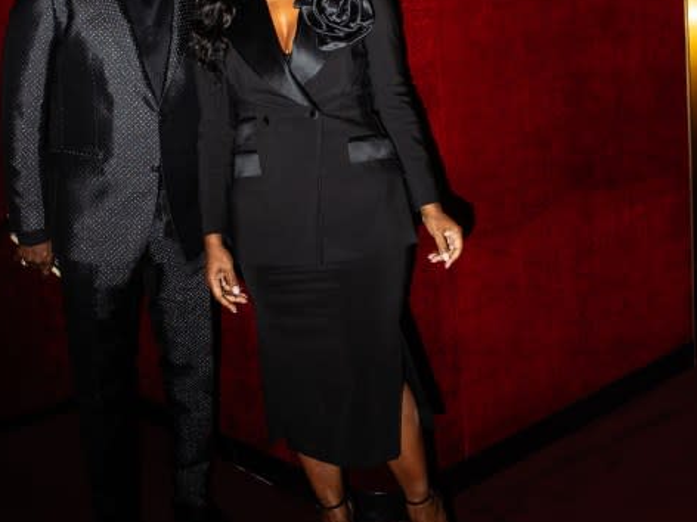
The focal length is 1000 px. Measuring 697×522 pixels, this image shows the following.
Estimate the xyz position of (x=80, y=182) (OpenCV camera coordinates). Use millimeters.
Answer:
(-613, -180, 2247)

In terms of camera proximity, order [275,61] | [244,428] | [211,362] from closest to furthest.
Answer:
[275,61]
[211,362]
[244,428]

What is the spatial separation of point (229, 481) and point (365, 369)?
941 mm

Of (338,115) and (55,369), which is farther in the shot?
(55,369)

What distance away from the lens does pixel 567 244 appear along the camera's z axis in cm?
296

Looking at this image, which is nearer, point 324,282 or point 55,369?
point 324,282

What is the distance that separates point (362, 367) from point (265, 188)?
442mm

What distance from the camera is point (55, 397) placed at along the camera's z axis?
13.4ft

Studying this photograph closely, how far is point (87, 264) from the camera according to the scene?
2.29 metres

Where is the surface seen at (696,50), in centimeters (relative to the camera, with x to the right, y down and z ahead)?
(144, -88, 419)

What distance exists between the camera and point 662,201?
3.26 metres

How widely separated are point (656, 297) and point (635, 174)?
16.9 inches

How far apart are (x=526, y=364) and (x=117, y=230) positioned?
1.26 meters

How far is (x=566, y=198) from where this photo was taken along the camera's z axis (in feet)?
9.60

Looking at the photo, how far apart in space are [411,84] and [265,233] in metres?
0.45

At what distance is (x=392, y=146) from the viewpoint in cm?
213

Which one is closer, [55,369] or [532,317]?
[532,317]

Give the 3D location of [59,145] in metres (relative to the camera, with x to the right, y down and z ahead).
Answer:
(-0.67, -0.27, 2.26)

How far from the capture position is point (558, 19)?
2.80 meters

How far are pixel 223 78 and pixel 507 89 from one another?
887 millimetres

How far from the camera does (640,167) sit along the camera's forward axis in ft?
10.4

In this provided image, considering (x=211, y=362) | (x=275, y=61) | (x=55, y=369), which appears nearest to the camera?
(x=275, y=61)

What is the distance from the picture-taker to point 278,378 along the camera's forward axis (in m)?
2.24
